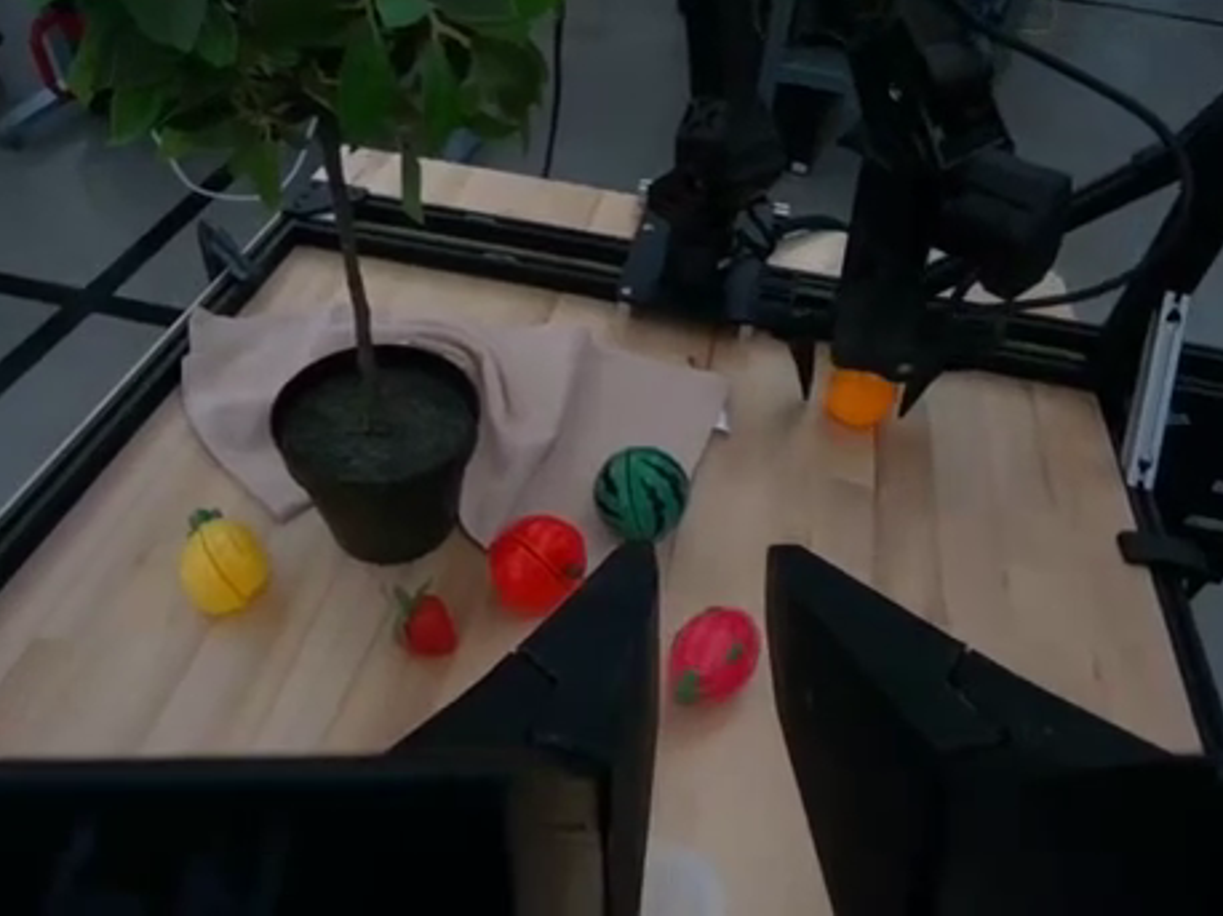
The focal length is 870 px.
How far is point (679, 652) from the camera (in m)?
0.490
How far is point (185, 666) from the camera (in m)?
0.489
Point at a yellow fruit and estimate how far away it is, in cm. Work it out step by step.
Position in the image: (222, 559)
Edges: (224, 522), (224, 612)
Span in pixels = 612 - 522 = 90 px
Real span ~ 5.3 cm
Distance from the camera = focal length * real span / span in pixels = 870 * 5.3 / 90 = 51.2 cm
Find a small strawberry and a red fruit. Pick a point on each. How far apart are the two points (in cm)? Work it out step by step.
Small strawberry: at (425, 620), depth ~ 50.0 cm
Red fruit: at (716, 644), depth ~ 48.2 cm
Difference across the image ~ 16.7 cm
Depth difference = 50.0 - 48.2 = 1.8 cm
Distance = sqrt(difference across the image**2 + depth difference**2) = sqrt(16.7**2 + 1.8**2) = 16.8 cm
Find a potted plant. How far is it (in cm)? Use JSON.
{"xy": [252, 52], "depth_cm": 28.4}
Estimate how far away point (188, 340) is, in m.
0.661
